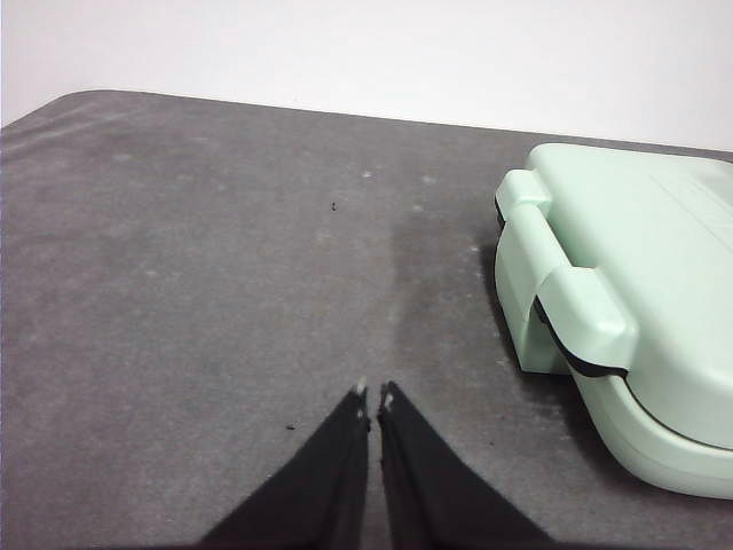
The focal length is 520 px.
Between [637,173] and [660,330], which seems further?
[637,173]

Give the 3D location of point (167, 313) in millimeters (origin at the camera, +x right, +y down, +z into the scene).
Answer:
(-128, 23, 321)

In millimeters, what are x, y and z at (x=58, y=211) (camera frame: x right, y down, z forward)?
(-248, -50, 410)

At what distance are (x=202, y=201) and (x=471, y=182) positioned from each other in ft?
0.877

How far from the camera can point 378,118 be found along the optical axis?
69.6 cm

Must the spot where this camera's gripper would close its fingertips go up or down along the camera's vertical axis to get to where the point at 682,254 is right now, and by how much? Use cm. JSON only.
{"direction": "up", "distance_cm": 4.0}

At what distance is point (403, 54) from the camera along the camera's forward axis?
65.8 centimetres

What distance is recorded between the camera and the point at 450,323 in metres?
0.340

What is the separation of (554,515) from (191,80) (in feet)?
2.130

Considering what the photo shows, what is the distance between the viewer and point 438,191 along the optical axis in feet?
1.684

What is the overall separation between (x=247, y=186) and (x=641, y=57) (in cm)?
52.5

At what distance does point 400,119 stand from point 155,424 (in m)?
0.545

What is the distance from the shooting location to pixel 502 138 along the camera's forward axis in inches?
26.69

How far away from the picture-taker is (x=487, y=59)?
66.1 centimetres

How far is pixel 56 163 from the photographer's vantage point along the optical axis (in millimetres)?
483

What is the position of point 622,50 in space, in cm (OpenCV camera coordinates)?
(31.0, -28.2, 65.6)

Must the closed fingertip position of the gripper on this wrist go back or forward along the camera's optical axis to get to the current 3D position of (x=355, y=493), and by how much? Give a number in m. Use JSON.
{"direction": "back", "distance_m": 0.026}

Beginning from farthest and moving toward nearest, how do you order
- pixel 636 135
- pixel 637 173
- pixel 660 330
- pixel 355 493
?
pixel 636 135, pixel 637 173, pixel 660 330, pixel 355 493

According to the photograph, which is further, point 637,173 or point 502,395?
point 637,173

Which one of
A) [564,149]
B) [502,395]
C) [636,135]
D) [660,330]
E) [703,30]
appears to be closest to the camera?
[660,330]

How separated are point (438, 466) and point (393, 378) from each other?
0.700 ft

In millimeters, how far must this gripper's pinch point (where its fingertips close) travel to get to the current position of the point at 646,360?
141

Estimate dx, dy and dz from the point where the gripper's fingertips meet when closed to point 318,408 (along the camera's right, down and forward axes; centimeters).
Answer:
(-3.0, 4.0, 14.8)

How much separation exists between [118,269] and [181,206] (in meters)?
0.099

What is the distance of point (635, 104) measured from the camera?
692mm

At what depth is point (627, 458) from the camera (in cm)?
22.7

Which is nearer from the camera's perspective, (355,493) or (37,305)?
(355,493)
